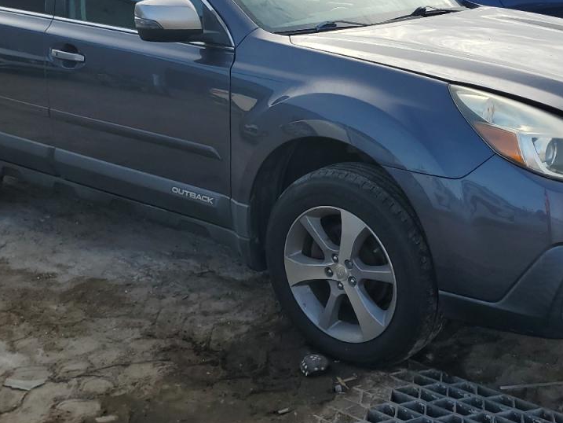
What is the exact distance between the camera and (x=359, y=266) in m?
3.11

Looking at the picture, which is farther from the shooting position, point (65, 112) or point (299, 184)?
point (65, 112)

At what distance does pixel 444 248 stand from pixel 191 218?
1273 mm

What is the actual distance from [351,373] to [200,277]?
3.94ft

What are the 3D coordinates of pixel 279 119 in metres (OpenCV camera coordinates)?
(-0.01, -0.35, 3.24)

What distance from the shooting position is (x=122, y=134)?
3859mm

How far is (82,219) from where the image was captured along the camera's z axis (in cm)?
514

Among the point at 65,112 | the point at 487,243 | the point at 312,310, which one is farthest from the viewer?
the point at 65,112

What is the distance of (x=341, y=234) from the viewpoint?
3.14m

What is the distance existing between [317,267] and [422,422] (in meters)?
0.68

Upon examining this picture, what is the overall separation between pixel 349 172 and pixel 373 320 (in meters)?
0.54

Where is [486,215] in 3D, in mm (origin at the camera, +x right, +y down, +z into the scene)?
(661, 14, 2759)

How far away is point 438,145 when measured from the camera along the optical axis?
112 inches

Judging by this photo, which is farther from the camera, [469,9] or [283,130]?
[469,9]

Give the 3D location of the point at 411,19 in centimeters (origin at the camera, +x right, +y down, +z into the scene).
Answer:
(59, -87, 382)

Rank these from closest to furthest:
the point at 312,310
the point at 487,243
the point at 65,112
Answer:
the point at 487,243 < the point at 312,310 < the point at 65,112

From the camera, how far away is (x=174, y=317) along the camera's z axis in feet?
12.6

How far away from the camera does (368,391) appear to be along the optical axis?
3174 mm

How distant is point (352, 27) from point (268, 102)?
0.59 meters

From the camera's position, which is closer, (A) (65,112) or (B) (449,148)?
(B) (449,148)

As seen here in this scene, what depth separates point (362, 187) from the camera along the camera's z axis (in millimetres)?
2999

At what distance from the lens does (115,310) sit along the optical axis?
12.9 feet

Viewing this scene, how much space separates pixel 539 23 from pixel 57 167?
2430mm
